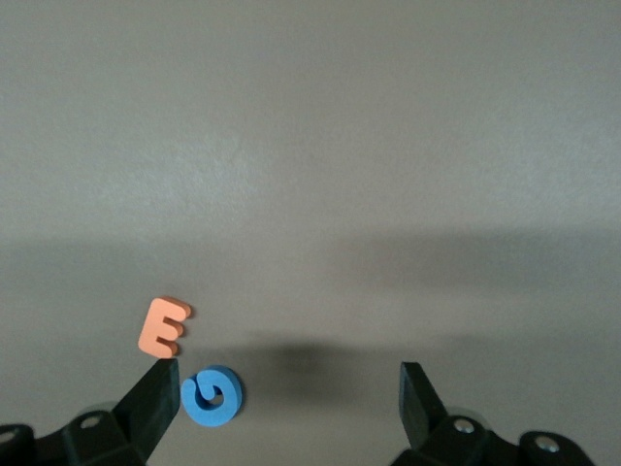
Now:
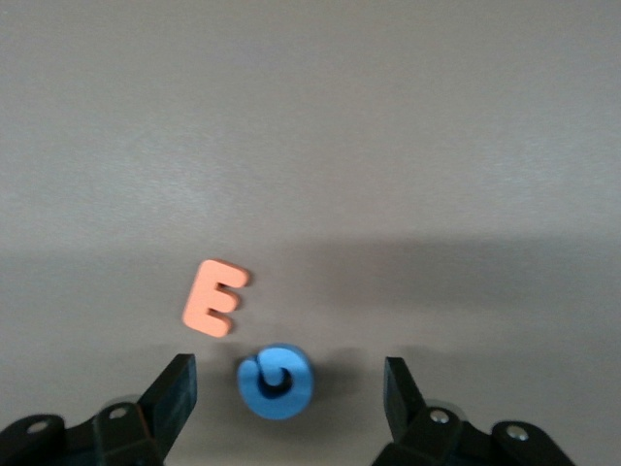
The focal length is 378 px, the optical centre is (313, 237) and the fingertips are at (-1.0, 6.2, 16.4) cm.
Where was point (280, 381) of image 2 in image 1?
[213, 396]
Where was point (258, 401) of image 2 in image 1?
[196, 411]
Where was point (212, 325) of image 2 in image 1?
[162, 350]
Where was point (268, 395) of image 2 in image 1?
[204, 407]
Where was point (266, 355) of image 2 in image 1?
[202, 375]
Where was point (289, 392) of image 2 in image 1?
[220, 405]
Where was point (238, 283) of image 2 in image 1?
[181, 317]
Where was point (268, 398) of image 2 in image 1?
[204, 409]
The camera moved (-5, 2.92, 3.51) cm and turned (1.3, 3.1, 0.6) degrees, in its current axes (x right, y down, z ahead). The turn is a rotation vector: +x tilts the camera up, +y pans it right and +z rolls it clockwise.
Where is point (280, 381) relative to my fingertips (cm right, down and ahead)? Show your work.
Same point in image 1: (213, 396)
Lens distortion: small
Corrected for the turn = (213, 396) rotated by (-1.3, -3.1, -0.6) degrees = (191, 410)
Disparity in x = 191 - 280 = -89 px
Pixels from centre = 191 - 313 = -122 px
Depth = (focal length * move right - pixels from centre * move ahead) / disparity = (378 * (-5) - (-122) * 3.51) / (-89) = (-1890 - (-428.22)) / (-89) = -1461.78 / (-89) = 16.4 cm
Right of the camera = (x - centre x) * depth / focal length = (280 - 313) * 16.4 / 378 = -1.4 cm
Down from the camera = (y - centre y) * depth / focal length = (381 - 237) * 16.4 / 378 = 6.2 cm
From the fingertips = (right, down, depth) - fingertips = (-1.4, 6.2, 16.4) - (-1.0, 6.2, 16.4) = (-0.4, 0.0, 0.0) cm
Between the fingers? yes
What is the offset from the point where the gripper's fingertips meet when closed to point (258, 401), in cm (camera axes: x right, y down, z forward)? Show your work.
Same point in image 1: (196, 411)
Lens distortion: small
Corrected for the turn = (196, 411) rotated by (-1.3, -3.1, -0.6) degrees = (174, 426)
Disparity in x = 174 - 258 = -84 px
Pixels from centre = 174 - 313 = -139 px
Depth = (focal length * move right - pixels from centre * move ahead) / disparity = (378 * (-5) - (-139) * 3.51) / (-84) = (-1890 - (-487.89)) / (-84) = -1402.11 / (-84) = 16.7 cm
Right of the camera = (x - centre x) * depth / focal length = (258 - 313) * 16.7 / 378 = -2.4 cm
Down from the camera = (y - centre y) * depth / focal length = (401 - 237) * 16.7 / 378 = 7.2 cm
From the fingertips = (right, down, depth) - fingertips = (-2.4, 7.2, 16.7) - (-1.0, 6.2, 16.4) = (-1.4, 1.0, 0.3) cm
Between the fingers? maybe
